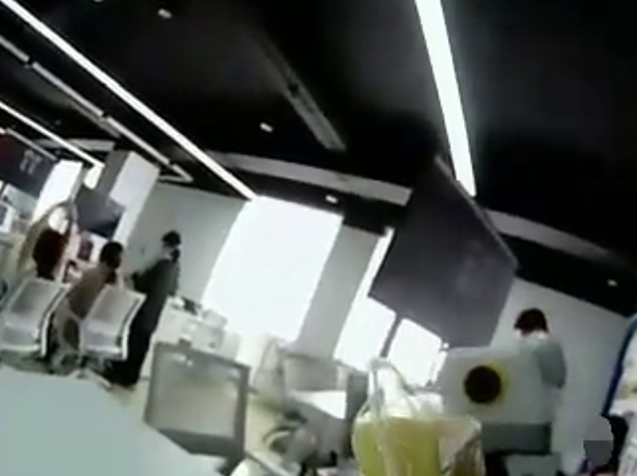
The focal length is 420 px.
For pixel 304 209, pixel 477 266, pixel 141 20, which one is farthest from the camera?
pixel 304 209

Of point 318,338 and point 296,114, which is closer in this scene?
point 296,114

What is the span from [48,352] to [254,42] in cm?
286.2

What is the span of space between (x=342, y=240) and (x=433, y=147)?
199.8 cm

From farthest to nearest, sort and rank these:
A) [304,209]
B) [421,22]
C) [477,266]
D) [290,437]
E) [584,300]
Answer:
[304,209] > [584,300] > [290,437] > [421,22] > [477,266]

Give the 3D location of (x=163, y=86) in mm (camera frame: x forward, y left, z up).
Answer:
(4103, 1709, 1656)

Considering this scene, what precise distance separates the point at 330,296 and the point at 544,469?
4832 mm

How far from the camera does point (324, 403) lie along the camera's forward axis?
2297 mm

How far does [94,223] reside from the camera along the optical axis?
3295 mm

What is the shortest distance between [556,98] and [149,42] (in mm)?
3337

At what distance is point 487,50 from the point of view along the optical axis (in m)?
2.134

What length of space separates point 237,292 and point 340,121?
271.8 cm

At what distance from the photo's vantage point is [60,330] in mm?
2779

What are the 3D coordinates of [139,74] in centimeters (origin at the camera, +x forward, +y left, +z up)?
(397.6, 196.6, 178.8)

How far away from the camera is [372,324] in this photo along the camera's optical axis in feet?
15.286

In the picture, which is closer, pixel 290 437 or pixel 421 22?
pixel 421 22

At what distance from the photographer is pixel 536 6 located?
166.9cm

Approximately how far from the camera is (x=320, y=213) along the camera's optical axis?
547.8 centimetres

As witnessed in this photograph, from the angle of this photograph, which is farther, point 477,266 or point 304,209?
point 304,209

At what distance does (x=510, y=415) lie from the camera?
0.662ft

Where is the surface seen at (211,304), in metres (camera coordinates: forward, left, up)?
(5.500, 1.462, -0.842)

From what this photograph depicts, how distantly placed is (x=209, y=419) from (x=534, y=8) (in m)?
2.362

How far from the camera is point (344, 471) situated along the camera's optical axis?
34.40 inches
